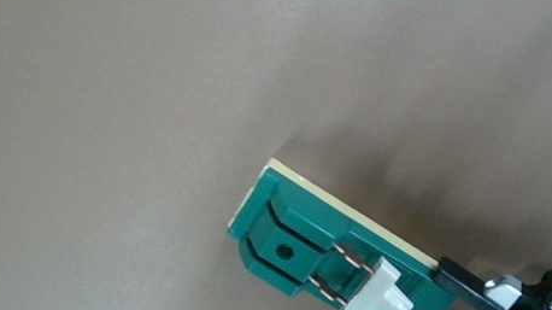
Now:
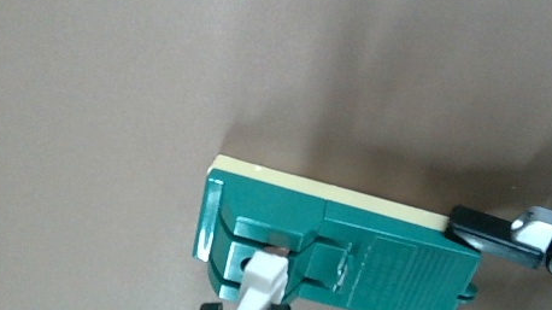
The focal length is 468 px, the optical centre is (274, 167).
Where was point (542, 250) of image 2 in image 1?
[505, 309]
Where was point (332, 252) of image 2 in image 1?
[344, 260]
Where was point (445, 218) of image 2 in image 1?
[435, 263]
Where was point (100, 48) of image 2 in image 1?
[208, 43]
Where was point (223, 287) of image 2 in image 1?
[254, 262]
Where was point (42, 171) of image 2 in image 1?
[117, 124]
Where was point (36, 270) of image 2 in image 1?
[75, 206]
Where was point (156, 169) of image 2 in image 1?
[215, 152]
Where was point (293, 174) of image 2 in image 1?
[326, 190]
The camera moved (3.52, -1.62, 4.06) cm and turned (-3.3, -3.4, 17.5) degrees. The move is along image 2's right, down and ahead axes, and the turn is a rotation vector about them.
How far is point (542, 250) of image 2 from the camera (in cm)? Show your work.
In image 1: (505, 309)
Lens distortion: small
With the camera's turn undone = (505, 309) rotated by (3.3, 3.4, -17.5) degrees = (566, 203)
Disparity in y = 203 - 250 = -47 px
Pixels from centre = 203 - 167 = 36 px
Depth = (focal length × move down - pixels from centre × move ahead) / disparity = (468 × (-1.62) - 36 × 4.06) / (-47) = (-758.16 - 146.16) / (-47) = -904.32 / (-47) = 19.2 cm
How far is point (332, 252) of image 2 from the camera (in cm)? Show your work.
In image 1: (344, 260)
Lens distortion: small
With the camera's turn undone = (344, 260) rotated by (3.3, 3.4, -17.5) degrees = (392, 204)
Disparity in x = 392 - 332 = 60 px
Pixels from centre = 392 - 274 = 118 px
Depth = (focal length × move right - pixels from centre × move ahead) / disparity = (468 × 3.52 - 118 × 4.06) / 60 = (1647.36 - 479.08) / 60 = 1168.28 / 60 = 19.5 cm
